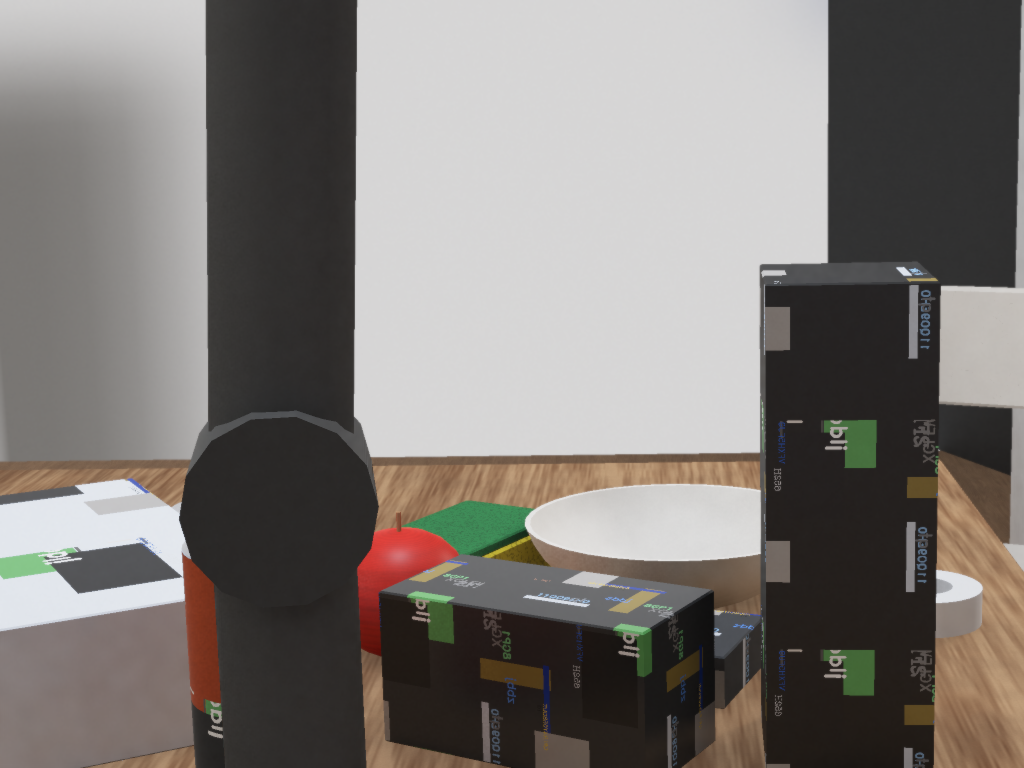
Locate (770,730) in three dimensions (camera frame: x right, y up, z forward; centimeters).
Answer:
(10.8, -14.5, 73.4)

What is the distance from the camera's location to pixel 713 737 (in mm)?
778

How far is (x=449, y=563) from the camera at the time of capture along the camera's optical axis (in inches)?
32.25

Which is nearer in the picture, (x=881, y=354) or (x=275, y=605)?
(x=275, y=605)

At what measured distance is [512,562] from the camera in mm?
818

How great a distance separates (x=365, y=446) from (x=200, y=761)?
0.559 feet

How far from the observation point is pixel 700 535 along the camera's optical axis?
105.9 centimetres

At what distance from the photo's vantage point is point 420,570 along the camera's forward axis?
875 millimetres

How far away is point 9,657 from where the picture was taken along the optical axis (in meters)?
0.748

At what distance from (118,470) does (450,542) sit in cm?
45.1

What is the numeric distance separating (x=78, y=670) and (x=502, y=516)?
34.3cm

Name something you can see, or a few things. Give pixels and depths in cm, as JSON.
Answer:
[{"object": "box", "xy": [547, 666], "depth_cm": 73.8}]

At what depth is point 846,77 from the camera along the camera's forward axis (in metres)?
5.729

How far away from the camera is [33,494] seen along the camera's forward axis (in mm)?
986

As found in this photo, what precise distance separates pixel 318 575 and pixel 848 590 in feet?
0.848

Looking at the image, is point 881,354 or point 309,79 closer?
point 309,79

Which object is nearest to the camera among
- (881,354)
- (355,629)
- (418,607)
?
(355,629)

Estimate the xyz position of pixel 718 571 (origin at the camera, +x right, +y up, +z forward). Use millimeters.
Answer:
(108, -98, 917)
